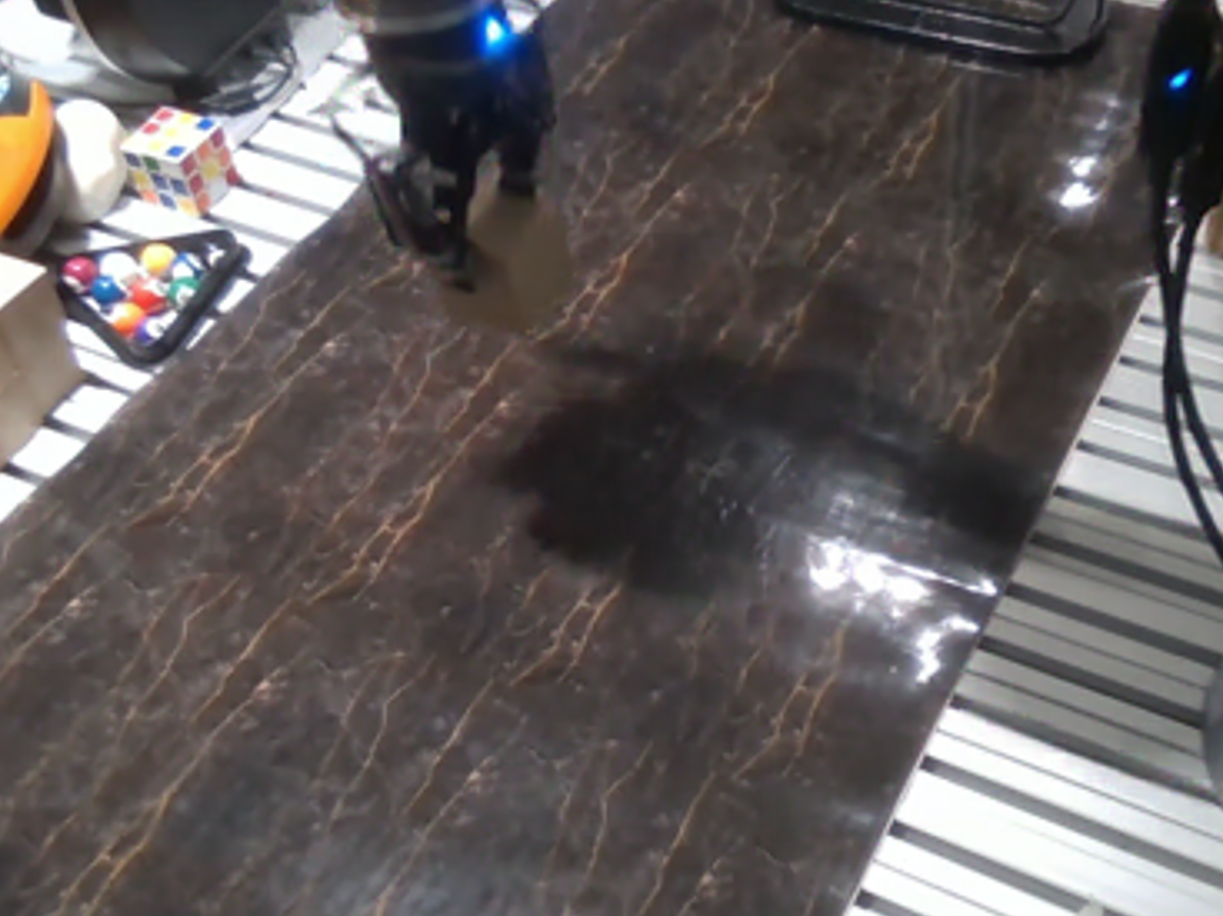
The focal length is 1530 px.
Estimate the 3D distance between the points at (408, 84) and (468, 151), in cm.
5.3
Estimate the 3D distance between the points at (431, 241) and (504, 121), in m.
0.08
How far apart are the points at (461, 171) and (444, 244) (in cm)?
4.5
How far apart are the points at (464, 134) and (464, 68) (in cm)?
4.7
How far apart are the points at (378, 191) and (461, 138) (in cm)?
5.3
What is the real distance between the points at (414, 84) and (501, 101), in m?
0.07
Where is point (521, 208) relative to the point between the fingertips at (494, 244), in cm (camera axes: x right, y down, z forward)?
1.3, -2.5, 1.6
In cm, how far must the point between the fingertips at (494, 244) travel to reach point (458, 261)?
4.6
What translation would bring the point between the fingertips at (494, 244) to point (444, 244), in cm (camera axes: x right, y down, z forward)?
-1.8, 0.9, -5.6
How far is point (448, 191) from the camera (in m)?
0.83
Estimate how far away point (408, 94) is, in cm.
78.5
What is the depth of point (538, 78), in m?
0.87
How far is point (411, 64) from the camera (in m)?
0.77
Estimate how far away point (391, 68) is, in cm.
77.7
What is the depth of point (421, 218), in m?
0.81
